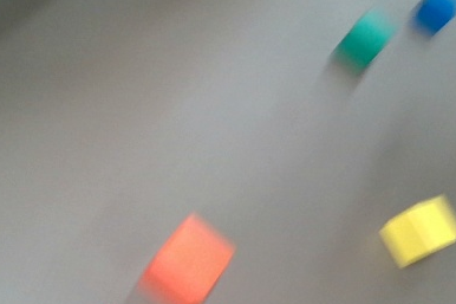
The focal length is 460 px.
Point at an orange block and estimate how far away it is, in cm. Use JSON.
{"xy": [189, 262], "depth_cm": 36.5}
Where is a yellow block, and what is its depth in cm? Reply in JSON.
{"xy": [421, 231], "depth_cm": 47.5}
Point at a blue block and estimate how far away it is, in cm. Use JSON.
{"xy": [437, 7], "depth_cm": 74.0}
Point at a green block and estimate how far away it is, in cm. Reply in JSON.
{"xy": [363, 38], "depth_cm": 61.7}
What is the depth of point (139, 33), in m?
0.52
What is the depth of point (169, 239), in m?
0.42
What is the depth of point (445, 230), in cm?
48.3
